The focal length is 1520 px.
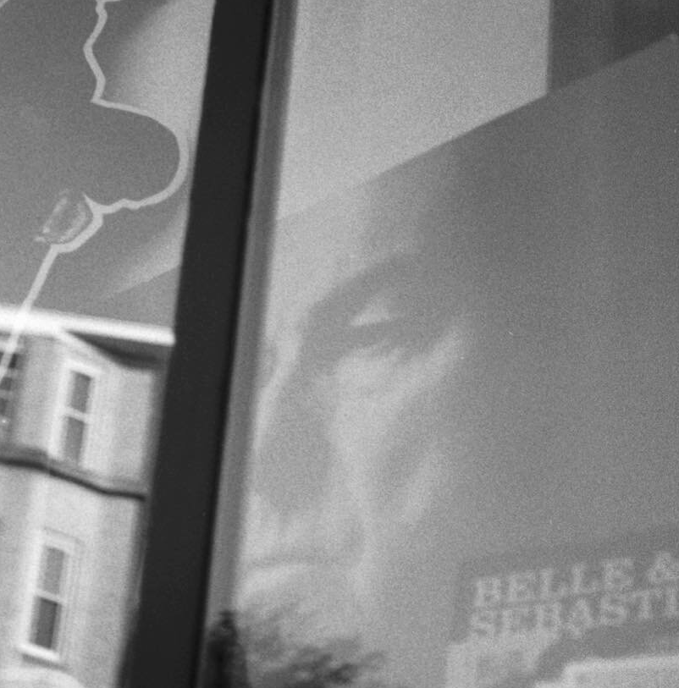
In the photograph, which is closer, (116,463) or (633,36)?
(116,463)

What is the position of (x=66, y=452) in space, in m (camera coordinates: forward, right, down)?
(1.47, -0.26, 0.10)

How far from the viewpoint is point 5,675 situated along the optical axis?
4.58 feet

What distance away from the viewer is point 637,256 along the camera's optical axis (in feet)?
5.19

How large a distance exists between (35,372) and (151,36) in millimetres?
415

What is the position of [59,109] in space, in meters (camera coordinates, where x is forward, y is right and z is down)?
(1.64, -0.31, -0.26)

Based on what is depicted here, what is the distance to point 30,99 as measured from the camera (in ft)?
5.42

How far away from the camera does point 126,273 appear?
153cm

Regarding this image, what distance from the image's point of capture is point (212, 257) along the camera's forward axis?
4.91 feet

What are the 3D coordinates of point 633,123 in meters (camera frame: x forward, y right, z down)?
(1.65, 0.32, -0.24)

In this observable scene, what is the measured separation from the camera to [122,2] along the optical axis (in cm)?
170

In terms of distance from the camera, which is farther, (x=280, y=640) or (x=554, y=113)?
(x=554, y=113)

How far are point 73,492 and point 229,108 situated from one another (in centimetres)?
43

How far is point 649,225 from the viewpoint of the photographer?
1.60 m

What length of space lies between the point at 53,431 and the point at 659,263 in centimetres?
64

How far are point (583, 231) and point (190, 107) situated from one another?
44 centimetres

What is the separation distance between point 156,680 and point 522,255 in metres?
0.58

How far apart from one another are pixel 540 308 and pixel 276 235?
11.0 inches

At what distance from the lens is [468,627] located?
4.64 feet

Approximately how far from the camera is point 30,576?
4.68 ft
